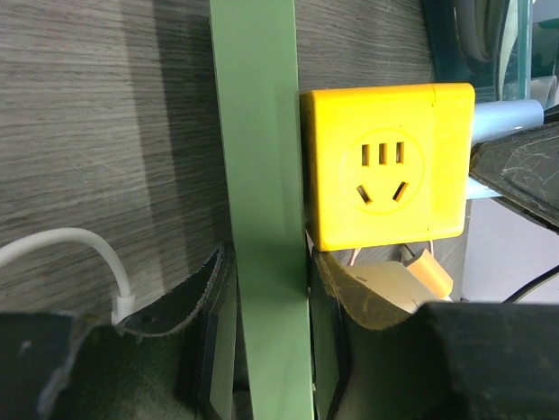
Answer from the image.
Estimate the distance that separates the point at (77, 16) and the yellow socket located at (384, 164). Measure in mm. 114
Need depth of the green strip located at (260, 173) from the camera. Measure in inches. 4.9
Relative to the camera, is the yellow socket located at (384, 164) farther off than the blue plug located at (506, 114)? no
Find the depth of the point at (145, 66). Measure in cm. 13.4
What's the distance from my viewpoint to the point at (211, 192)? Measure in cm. 16.7
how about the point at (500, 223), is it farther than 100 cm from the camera no
